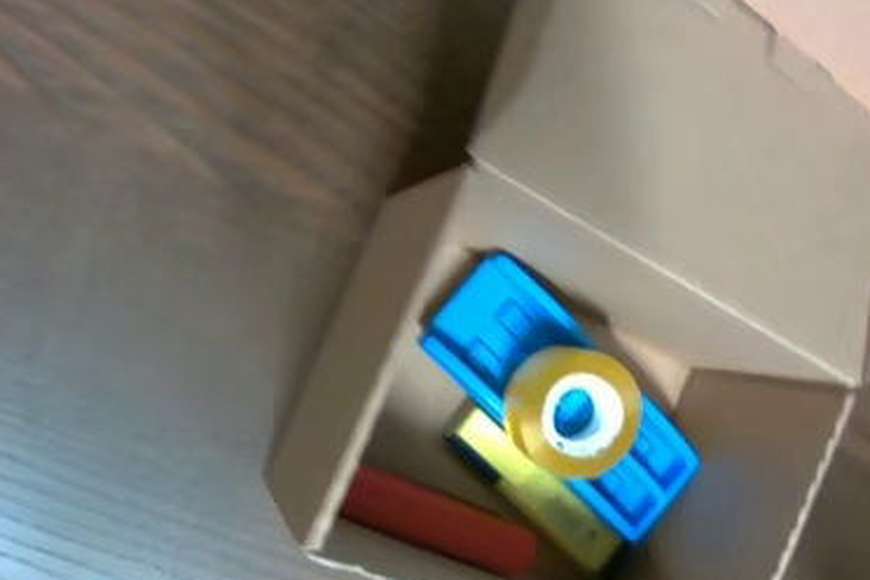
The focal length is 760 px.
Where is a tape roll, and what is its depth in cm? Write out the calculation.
Pixel: (571, 389)
Opposite edges: (526, 361), (622, 457)
Size in the image = sqrt((622 - 526)**2 + (457 - 361)**2) = 136 px
Physical size ~ 5.7 cm
Distance from the camera = focal length * physical size / size in the image = 760 * 5.7 / 136 = 31.9 cm
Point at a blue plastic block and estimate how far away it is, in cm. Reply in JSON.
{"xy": [499, 319], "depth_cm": 32.7}
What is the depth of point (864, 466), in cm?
45.2
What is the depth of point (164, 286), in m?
0.30
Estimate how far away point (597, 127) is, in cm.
26.1
